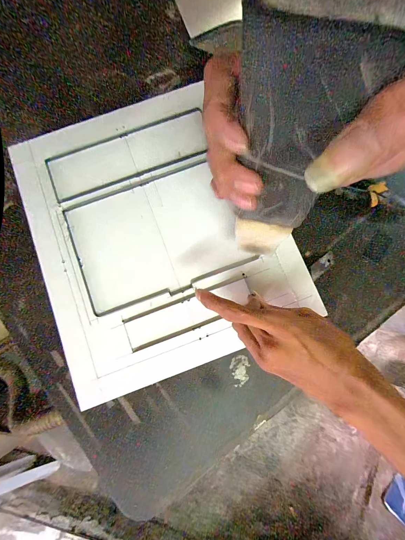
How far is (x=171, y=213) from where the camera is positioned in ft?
1.057

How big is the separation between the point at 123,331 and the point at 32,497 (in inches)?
42.08

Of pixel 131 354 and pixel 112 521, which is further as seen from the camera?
pixel 112 521

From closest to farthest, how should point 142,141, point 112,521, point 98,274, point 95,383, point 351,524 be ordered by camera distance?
point 95,383 < point 98,274 < point 142,141 < point 351,524 < point 112,521

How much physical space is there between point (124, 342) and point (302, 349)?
20.3cm

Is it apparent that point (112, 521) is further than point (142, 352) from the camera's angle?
Yes

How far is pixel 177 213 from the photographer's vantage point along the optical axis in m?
0.321

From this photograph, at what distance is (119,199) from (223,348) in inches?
9.29

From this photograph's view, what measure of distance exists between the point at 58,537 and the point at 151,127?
1283mm

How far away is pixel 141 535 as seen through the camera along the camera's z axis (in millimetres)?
824

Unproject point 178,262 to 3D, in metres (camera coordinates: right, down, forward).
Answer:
(-0.031, -0.009, 0.309)

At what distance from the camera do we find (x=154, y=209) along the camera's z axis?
0.325 metres

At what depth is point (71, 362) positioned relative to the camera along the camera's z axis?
291 mm

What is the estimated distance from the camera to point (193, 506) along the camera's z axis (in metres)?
0.903

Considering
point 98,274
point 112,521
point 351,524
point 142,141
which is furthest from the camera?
point 112,521

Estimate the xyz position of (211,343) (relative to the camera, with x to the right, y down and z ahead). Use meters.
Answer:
(0.011, 0.090, 0.287)

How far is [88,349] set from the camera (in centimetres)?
29.2

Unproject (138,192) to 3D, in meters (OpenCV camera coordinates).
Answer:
(-0.086, -0.104, 0.327)

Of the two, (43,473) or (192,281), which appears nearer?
(192,281)

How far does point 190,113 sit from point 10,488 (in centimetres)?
128.6

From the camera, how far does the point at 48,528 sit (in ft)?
2.662

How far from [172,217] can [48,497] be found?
1.175 m

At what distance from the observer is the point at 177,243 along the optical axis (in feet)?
1.027
